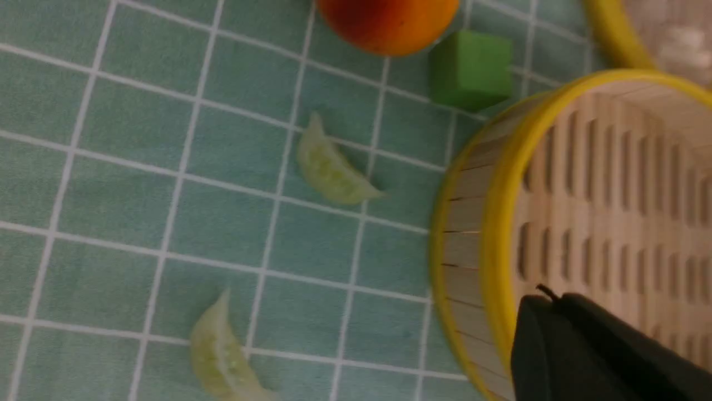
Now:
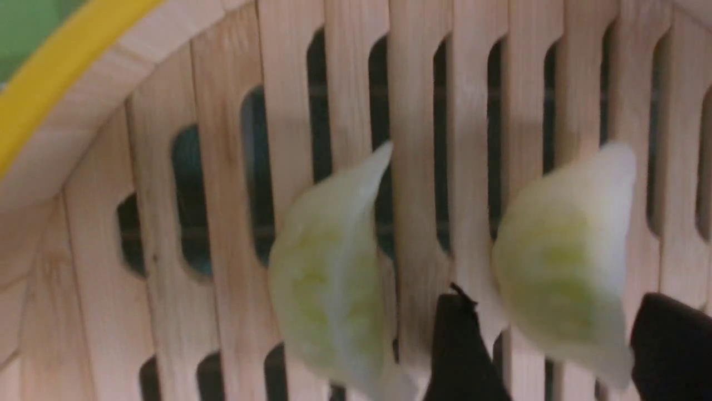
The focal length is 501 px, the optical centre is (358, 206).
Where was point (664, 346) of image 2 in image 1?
on the gripper
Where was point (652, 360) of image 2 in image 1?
on the gripper
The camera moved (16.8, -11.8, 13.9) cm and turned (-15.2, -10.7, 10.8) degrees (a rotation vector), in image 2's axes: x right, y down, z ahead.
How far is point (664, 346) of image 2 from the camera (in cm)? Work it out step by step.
In image 1: it moves with the camera, so can't triangulate
Depth ≈ 10.0 cm
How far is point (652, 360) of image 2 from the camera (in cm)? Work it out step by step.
In image 1: it moves with the camera, so can't triangulate
Depth ≈ 10.3 cm
